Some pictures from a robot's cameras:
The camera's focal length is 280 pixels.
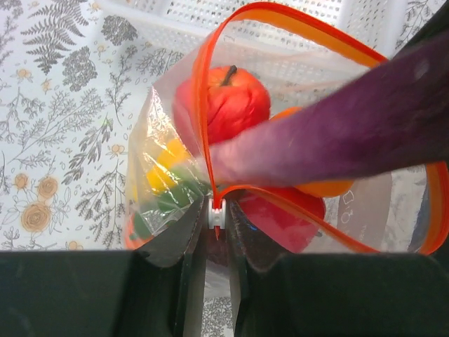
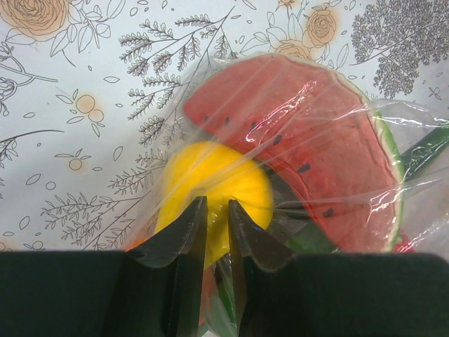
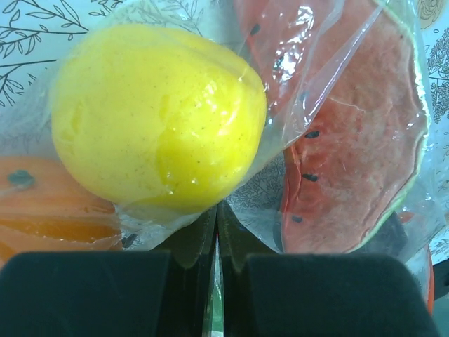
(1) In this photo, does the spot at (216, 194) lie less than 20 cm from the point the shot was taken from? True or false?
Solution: true
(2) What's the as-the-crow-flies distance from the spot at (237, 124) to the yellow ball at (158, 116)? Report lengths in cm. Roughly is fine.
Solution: It's about 3 cm.
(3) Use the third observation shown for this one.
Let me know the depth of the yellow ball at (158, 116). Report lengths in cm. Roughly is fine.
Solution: Approximately 9 cm.
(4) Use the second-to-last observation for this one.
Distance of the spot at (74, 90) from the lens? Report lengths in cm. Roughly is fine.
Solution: It's about 18 cm away.
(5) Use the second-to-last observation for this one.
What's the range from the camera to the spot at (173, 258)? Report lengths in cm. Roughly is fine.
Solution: 7 cm.
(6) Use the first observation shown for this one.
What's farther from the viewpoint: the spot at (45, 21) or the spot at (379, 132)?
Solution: My answer is the spot at (45, 21).
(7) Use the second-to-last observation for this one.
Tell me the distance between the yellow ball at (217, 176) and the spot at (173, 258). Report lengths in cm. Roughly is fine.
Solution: Roughly 9 cm.
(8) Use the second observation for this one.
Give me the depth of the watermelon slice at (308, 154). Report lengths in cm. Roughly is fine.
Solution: Depth: 14 cm.
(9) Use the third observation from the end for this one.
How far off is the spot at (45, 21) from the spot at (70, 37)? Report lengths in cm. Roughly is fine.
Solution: My estimate is 5 cm.
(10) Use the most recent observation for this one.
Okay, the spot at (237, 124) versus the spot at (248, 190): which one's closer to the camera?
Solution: The spot at (237, 124) is closest.
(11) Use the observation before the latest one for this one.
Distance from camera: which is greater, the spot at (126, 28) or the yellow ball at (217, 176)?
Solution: I think the spot at (126, 28).
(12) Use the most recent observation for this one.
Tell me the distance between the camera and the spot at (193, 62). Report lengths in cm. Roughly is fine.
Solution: 9 cm or so.
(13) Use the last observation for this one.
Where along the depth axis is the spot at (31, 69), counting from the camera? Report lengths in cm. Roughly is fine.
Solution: It's 11 cm away.
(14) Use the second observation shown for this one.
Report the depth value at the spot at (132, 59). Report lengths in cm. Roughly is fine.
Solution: I'd say 19 cm.
